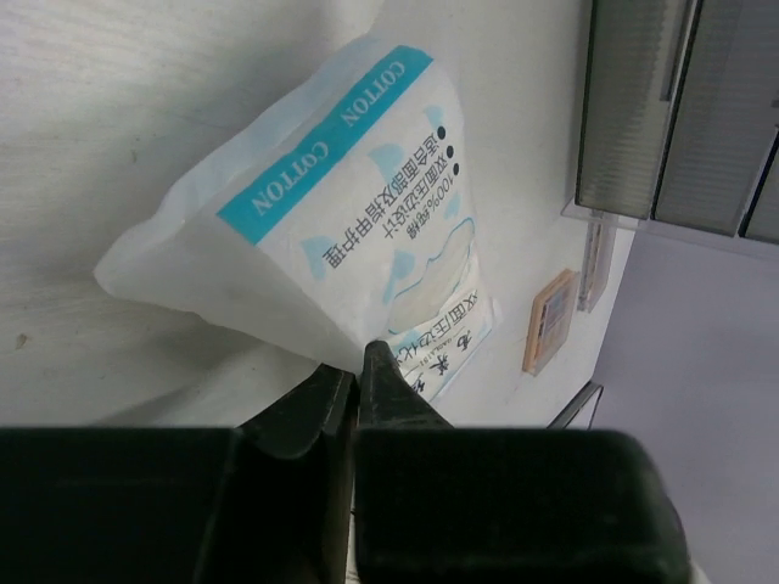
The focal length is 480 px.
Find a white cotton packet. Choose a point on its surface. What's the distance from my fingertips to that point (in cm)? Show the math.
Where the fingertips would meet: at (363, 350), depth ~ 14.9 cm
White cotton packet: at (318, 237), depth ~ 10.8 cm
Ahead = object depth - fingertip depth = 10.8 - 14.9 = -4.1 cm
Right of the fingertips ~ -0.9 cm
Down from the fingertips ~ -3.0 cm
Straight-line distance = sqrt(ahead**2 + right**2 + down**2) = sqrt((-4.1)**2 + (-0.9)**2 + (-3.0)**2) = 5.2 cm
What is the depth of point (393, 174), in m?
0.118
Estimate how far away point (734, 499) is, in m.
0.670
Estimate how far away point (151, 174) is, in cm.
11.1
